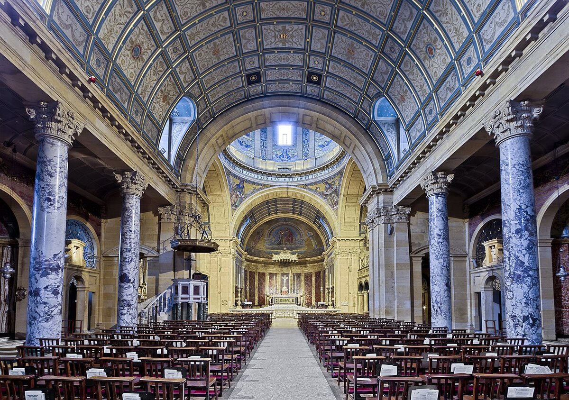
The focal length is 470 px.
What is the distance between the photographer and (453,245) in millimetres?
22391

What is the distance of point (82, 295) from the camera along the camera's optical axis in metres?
20.9

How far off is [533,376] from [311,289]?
1902 inches

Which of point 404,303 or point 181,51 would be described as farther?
point 404,303

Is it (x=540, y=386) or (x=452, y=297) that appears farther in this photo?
(x=452, y=297)

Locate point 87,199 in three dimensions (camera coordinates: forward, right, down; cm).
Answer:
(2141, -895, -1)

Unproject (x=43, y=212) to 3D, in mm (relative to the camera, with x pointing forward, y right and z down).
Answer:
(11047, -5638, 294)

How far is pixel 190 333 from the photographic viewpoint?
486 inches

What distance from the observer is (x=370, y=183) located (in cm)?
2522

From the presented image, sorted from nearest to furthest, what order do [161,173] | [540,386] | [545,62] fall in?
[540,386] → [545,62] → [161,173]

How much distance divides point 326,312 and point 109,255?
19.0 meters

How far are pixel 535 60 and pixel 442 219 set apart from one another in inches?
298

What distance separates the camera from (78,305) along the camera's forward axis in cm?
2070

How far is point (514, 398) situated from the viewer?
16.3 ft

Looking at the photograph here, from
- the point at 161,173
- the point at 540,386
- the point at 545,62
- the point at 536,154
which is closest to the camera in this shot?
the point at 540,386

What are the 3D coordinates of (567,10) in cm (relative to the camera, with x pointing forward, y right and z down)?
(911, 545, -365)

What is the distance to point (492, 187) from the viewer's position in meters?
19.7

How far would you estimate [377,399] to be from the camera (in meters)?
5.91

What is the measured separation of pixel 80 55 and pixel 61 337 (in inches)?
294

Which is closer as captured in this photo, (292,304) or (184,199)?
(184,199)

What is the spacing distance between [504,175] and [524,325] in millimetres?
3513

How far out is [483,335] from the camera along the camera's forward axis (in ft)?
42.3

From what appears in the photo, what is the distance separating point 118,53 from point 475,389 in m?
14.0
